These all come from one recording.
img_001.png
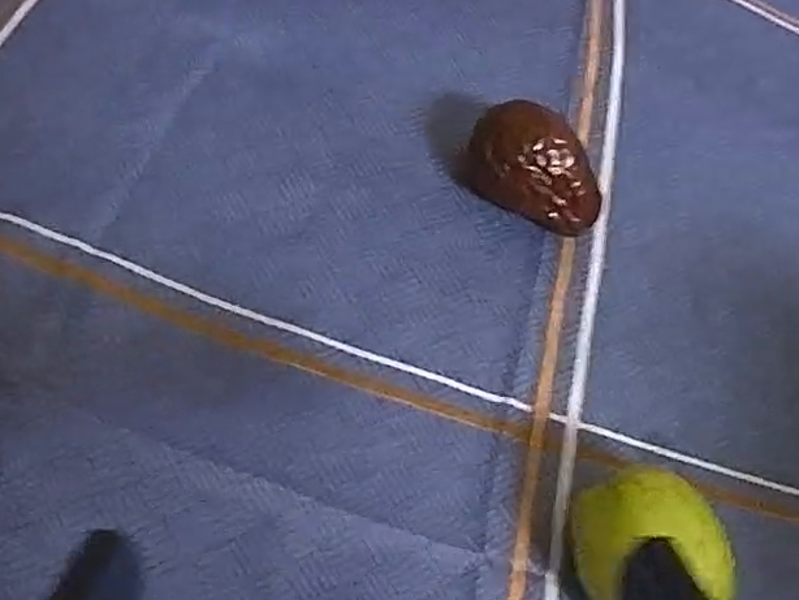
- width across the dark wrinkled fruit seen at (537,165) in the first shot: 0.042 m
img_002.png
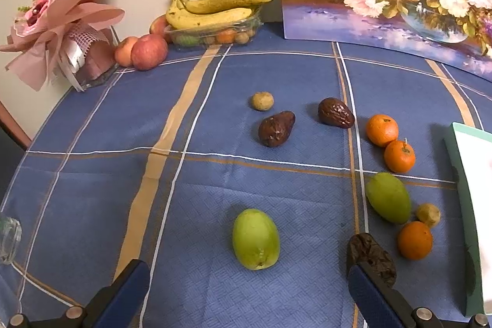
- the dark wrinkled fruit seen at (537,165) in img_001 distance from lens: 0.215 m
